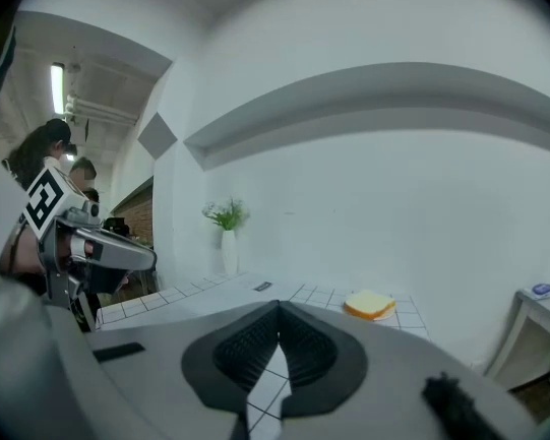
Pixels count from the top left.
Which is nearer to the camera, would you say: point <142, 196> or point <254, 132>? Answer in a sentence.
Point <254, 132> is the nearer one.
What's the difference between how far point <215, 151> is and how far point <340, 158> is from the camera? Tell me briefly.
Close to 35.1cm.
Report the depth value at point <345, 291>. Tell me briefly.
48.5cm or so.
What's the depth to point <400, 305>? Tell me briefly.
Looks like 34.4cm.
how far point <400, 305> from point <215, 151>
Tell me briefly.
Just about 111.9cm.
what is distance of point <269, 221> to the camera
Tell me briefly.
66.4cm from the camera.
